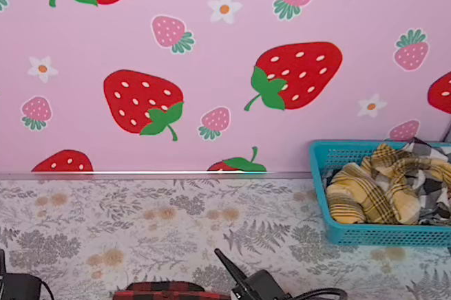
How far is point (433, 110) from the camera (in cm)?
113.3
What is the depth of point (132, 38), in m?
1.003
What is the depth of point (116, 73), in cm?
106.8
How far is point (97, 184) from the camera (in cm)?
122.0
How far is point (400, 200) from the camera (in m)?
1.055
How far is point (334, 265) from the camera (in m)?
1.073
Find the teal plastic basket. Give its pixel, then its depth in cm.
(372, 194), 105.8 cm
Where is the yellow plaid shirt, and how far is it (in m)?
(379, 190), 1.059 m
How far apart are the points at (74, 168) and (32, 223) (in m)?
0.195
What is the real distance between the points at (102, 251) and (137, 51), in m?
0.423
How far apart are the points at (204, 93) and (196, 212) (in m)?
0.267
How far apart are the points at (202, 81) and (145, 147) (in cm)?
21.9
